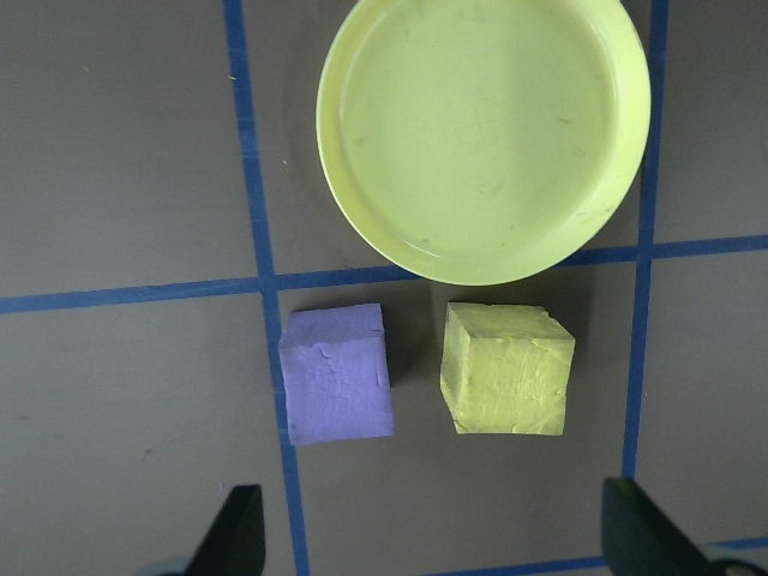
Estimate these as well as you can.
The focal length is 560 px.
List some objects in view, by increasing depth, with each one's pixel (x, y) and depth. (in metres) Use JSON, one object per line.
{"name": "purple cube", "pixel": [335, 373], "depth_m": 0.298}
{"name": "yellow cube", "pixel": [505, 369], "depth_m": 0.301}
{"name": "yellow plate", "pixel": [467, 142], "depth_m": 0.318}

